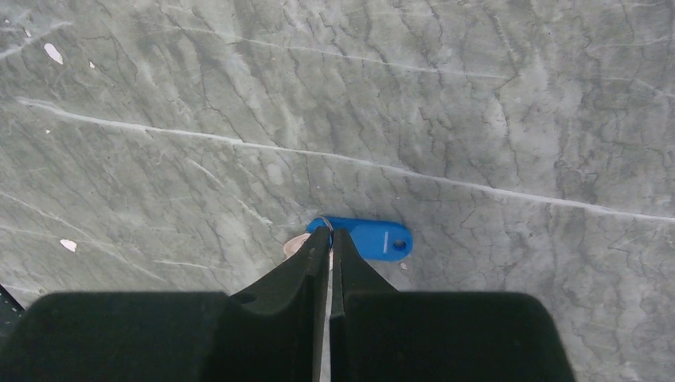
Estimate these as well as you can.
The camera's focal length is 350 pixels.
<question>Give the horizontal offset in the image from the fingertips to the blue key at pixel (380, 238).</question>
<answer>The lateral move that lines the hand up with the blue key at pixel (380, 238) is 22 mm right.</answer>
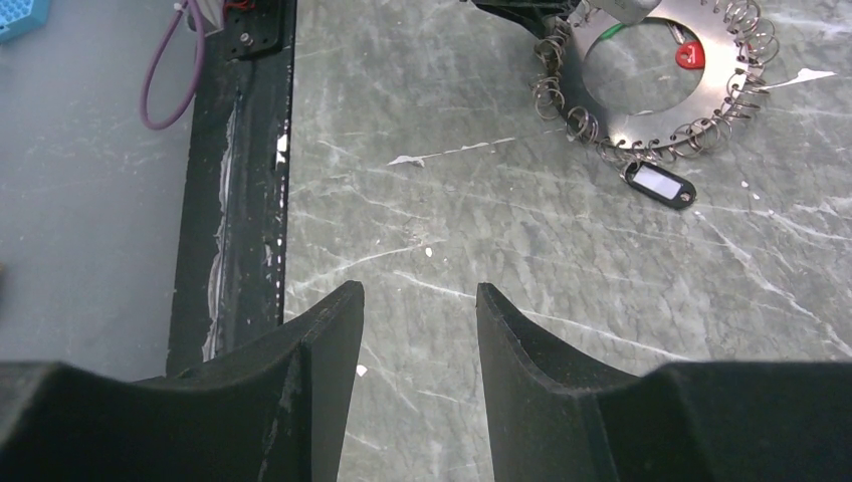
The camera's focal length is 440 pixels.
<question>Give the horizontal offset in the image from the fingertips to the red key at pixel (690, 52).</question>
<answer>The lateral move that lines the hand up with the red key at pixel (690, 52) is 200 mm right.</answer>
